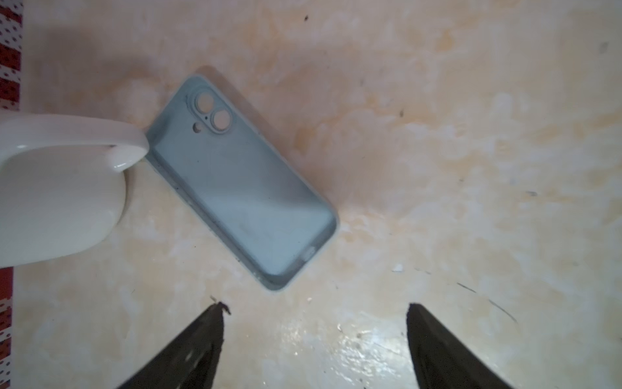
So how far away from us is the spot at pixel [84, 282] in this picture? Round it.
around 19 cm
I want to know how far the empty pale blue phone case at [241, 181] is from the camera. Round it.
around 17 cm
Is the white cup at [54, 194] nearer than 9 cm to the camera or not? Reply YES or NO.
NO
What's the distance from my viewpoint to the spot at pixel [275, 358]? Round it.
around 17 cm
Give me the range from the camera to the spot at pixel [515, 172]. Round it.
around 15 cm
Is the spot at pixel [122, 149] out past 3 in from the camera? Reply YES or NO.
YES
